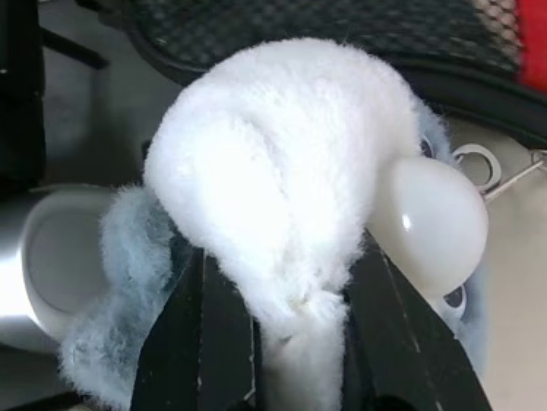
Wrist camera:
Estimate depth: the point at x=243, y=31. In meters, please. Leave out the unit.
0.184
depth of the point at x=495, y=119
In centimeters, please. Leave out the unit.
18.6
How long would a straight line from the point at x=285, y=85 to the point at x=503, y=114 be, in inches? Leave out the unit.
4.8
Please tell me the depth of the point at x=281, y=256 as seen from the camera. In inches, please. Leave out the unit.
2.8
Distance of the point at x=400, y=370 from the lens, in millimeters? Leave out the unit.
66
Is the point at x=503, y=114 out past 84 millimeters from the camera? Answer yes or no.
yes
